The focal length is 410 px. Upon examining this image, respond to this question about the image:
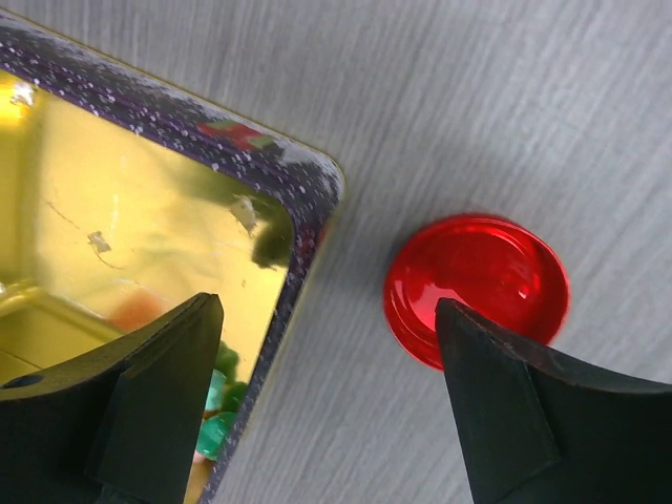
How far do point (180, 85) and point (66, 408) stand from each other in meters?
0.13

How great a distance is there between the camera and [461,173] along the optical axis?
14.5cm

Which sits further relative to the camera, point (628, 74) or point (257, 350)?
point (257, 350)

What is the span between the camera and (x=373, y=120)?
0.473 feet

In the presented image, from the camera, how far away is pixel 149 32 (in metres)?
0.15

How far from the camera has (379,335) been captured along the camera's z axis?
0.581 ft

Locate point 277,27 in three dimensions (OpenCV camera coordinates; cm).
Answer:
(-2.0, -7.7, 13.9)

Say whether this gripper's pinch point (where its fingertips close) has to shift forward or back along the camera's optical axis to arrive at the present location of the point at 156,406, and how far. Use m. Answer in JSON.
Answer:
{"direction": "back", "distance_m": 0.054}

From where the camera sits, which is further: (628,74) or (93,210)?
(93,210)

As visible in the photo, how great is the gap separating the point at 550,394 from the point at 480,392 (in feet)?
0.12

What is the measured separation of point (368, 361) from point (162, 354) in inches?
4.11

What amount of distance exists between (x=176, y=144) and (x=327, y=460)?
175 mm

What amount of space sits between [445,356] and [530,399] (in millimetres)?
59

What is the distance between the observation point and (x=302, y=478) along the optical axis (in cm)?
22.0

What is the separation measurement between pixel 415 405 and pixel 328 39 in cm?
15.5

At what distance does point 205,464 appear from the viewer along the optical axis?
20.1 centimetres

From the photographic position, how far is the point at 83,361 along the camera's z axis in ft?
0.28

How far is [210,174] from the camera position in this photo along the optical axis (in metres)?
0.16

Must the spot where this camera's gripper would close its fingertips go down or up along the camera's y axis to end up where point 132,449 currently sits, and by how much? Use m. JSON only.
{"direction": "down", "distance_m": 0.022}

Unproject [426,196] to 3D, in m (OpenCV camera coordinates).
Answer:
(0.033, -0.021, 0.151)

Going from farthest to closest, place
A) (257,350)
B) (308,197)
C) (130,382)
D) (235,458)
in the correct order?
1. (235,458)
2. (257,350)
3. (308,197)
4. (130,382)

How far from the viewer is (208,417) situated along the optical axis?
0.634 ft

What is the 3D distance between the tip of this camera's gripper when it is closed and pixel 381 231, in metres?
0.04

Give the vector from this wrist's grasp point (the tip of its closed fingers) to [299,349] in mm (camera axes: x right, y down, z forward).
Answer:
(-14, 25, 39)

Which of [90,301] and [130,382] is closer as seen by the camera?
[130,382]

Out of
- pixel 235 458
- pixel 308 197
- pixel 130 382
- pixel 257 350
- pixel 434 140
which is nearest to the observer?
pixel 130 382

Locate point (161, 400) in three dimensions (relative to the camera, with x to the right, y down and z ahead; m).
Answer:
(-0.042, 0.035, 0.098)
